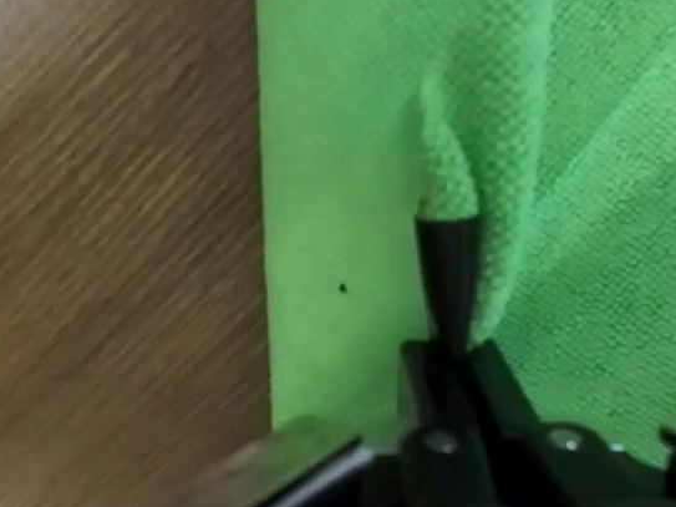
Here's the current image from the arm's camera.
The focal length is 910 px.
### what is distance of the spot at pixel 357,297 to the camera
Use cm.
Roughly 19.7 cm from the viewpoint.

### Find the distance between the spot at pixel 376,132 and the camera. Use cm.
About 18.8 cm.

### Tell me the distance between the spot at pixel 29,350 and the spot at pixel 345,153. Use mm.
Approximately 97 mm.

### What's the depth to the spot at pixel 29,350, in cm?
About 22.6 cm.

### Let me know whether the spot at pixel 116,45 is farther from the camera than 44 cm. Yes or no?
no

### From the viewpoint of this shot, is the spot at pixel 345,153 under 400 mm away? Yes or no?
yes

